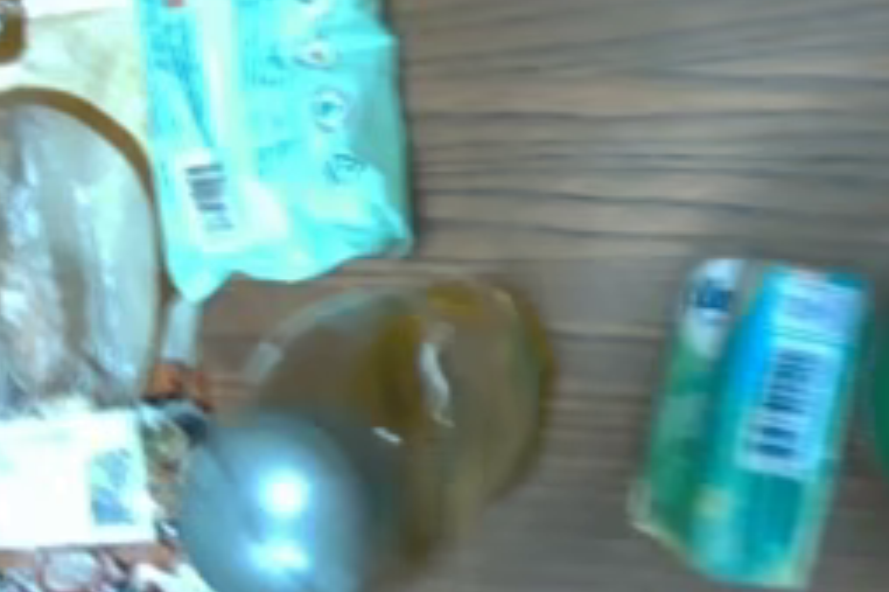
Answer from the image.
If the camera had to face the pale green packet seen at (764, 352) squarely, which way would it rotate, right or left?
Right
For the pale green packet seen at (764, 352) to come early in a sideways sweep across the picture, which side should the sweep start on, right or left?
Right
